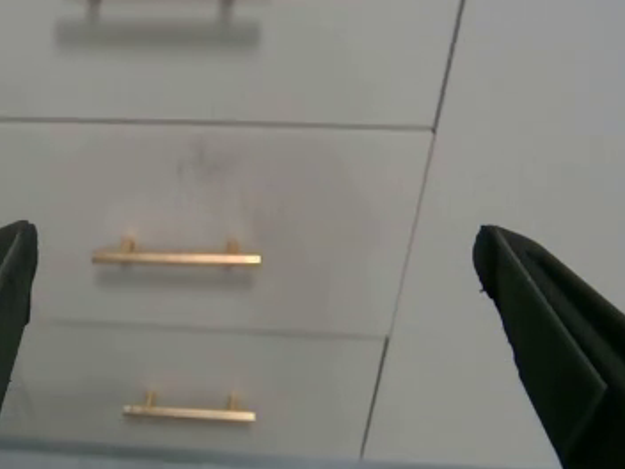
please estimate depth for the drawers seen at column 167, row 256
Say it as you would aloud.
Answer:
fifty-three centimetres
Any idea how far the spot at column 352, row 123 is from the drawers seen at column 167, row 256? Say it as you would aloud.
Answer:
twenty centimetres
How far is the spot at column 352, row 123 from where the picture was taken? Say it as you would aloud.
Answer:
forty-eight centimetres
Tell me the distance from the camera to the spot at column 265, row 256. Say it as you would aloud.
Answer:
fifty-six centimetres
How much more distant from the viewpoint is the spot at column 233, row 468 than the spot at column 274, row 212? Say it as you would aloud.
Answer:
twenty-nine centimetres
